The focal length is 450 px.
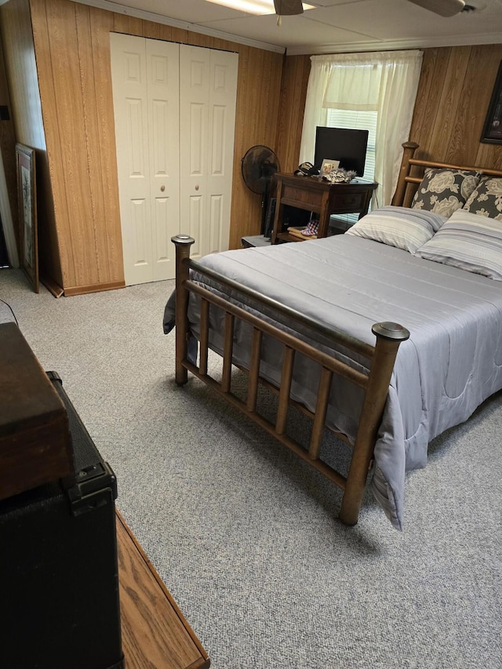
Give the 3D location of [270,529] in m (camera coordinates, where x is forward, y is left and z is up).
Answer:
(1.71, -0.07, -0.74)

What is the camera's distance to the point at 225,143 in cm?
409

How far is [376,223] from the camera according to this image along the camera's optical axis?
3.08 m

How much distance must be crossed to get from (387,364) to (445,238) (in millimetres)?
1641

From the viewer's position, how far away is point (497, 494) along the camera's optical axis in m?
1.96

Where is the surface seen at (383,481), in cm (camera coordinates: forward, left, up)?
(154, -46, -51)

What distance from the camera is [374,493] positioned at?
1614 millimetres

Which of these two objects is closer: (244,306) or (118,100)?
(244,306)

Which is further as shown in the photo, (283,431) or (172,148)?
(172,148)

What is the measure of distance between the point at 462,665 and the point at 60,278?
11.4 feet

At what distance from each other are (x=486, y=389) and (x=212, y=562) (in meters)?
1.54

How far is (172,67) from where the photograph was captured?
3.50 metres

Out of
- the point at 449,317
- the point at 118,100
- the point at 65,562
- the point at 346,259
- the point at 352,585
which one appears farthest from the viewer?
the point at 118,100

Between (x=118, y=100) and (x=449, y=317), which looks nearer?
(x=449, y=317)

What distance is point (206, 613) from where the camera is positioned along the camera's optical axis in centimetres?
141

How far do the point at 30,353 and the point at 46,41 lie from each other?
3220 mm

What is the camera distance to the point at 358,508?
170 centimetres

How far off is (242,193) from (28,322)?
7.68 ft

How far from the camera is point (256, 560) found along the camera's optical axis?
159 centimetres

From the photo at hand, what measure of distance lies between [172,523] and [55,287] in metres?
2.60

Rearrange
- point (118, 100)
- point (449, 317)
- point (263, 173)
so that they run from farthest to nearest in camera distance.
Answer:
point (263, 173)
point (118, 100)
point (449, 317)

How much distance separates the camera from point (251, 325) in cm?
195

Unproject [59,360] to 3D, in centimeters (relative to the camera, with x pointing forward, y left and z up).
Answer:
(272, 116, -16)
